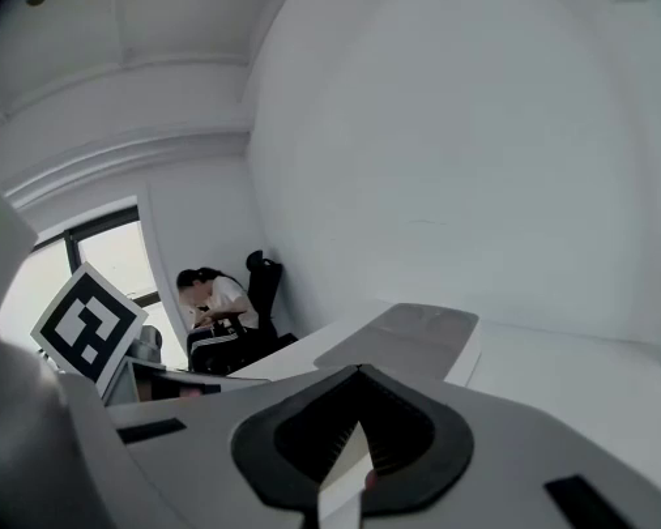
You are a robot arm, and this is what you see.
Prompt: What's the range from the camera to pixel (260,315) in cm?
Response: Approx. 143.2 cm

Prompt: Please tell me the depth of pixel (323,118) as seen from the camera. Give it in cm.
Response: Approx. 66.6 cm

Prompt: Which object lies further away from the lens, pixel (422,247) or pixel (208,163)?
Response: Pixel (208,163)

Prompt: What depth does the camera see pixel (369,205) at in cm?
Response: Approx. 60.9 cm

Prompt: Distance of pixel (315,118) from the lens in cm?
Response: Approx. 70.4 cm

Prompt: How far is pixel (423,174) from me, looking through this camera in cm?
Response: Approx. 42.1 cm

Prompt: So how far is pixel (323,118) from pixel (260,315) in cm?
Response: Approx. 130.3 cm

